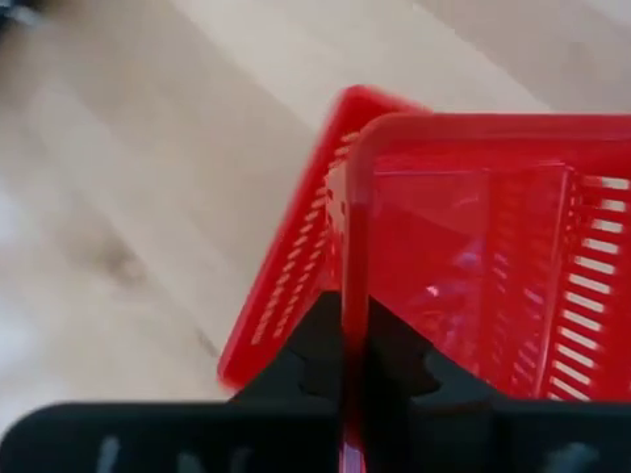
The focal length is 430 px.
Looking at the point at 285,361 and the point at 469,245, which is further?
the point at 469,245

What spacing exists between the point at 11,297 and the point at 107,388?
0.112 metres

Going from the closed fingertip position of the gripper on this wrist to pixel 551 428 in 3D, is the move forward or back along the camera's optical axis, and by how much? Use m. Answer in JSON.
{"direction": "back", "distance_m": 0.074}

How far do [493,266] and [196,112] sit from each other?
0.666 feet

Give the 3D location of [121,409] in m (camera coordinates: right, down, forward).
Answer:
(-0.016, 0.014, 0.035)

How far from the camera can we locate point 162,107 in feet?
0.938

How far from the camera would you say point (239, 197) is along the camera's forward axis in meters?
0.270

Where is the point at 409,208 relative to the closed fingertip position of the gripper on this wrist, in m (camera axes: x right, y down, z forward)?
(0.032, -0.031, 0.073)

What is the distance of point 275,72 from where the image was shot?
26.2 cm

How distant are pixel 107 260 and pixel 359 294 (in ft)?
0.898

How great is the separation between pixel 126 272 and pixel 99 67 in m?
0.148

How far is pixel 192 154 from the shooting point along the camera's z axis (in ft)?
0.918

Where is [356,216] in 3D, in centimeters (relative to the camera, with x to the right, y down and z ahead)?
(0.7, -0.4, 7.5)

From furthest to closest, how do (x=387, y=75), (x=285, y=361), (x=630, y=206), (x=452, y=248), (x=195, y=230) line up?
(x=195, y=230) → (x=387, y=75) → (x=452, y=248) → (x=630, y=206) → (x=285, y=361)

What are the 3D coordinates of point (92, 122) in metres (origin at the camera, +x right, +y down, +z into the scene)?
(-0.160, -0.082, 0.303)

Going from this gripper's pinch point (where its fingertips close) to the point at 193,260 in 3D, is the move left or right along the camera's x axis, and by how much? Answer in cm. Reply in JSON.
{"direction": "left", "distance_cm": 8.8}

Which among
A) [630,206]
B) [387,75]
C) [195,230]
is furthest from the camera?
[195,230]

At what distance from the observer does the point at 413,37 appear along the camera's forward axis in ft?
0.775

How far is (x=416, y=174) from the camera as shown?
0.180m

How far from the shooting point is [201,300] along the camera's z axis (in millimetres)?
280

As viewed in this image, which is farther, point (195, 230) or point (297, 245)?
point (195, 230)

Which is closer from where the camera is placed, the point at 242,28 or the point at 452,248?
the point at 452,248

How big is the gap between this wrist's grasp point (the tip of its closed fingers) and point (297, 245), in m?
0.102

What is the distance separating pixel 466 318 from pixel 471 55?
0.453ft

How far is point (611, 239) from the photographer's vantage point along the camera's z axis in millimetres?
154

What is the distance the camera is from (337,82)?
0.820 ft

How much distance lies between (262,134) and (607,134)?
207 mm
